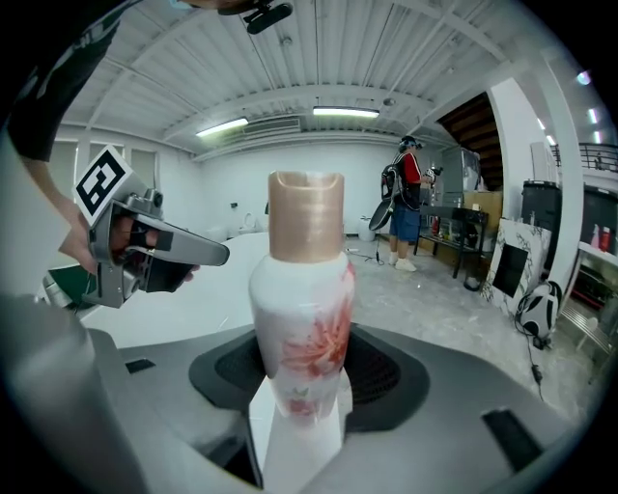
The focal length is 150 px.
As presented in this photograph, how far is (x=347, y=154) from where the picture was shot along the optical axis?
3.28m

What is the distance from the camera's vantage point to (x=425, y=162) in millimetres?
3181

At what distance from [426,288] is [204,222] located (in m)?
5.07

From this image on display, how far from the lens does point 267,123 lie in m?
2.41

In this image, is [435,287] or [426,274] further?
[426,274]

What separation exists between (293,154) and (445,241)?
145.16 inches

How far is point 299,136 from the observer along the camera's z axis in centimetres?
277.6

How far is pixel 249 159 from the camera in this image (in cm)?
332.2

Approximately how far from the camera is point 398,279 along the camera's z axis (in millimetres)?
1549

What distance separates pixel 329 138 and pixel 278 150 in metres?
1.31

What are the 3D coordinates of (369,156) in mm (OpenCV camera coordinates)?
(1539, -2362, 3280)

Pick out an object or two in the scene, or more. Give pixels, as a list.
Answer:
- floral bottle (301, 318)

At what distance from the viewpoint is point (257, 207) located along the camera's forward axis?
3676 mm

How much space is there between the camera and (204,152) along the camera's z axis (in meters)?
3.09

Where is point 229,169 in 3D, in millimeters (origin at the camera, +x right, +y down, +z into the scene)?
(-2190, -2125, 3385)

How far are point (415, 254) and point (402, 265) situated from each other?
0.93m

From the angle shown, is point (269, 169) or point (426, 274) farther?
point (269, 169)
